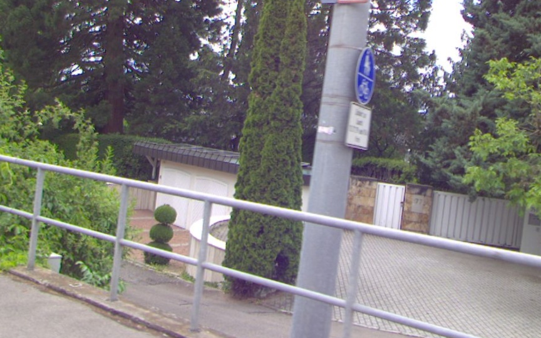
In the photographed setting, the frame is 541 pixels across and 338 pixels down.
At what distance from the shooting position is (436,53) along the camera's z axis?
84.0ft

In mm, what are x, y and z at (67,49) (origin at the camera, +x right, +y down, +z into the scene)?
(-11792, -6729, 36603)

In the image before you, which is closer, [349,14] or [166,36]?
[349,14]

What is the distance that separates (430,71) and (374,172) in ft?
20.7

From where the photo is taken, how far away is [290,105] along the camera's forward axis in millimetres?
11436

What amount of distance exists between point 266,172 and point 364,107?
691 cm

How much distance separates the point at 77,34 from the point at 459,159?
81.9 feet

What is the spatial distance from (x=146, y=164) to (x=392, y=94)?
38.1 ft

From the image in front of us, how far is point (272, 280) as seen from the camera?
12.4 m

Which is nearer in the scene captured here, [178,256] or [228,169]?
[178,256]

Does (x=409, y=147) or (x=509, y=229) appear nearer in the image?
(x=509, y=229)

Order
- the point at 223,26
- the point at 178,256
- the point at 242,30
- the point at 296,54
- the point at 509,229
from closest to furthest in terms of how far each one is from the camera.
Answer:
1. the point at 296,54
2. the point at 178,256
3. the point at 509,229
4. the point at 242,30
5. the point at 223,26

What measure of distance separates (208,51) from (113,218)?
91.3 feet

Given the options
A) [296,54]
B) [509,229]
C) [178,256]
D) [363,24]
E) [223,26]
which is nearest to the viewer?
[363,24]

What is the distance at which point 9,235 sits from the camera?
6.98m

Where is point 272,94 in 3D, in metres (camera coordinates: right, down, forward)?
(0.04, -1.34, 11.67)

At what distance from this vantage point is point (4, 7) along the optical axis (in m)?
29.5

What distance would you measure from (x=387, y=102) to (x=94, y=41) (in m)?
18.9

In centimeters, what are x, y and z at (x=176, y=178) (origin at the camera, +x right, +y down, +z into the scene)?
(-371, 33, 2484)

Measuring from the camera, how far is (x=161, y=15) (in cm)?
3106

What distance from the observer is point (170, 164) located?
2553 centimetres

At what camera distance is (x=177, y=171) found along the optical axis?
24896mm

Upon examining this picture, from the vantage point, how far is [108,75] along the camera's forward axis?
34.6m
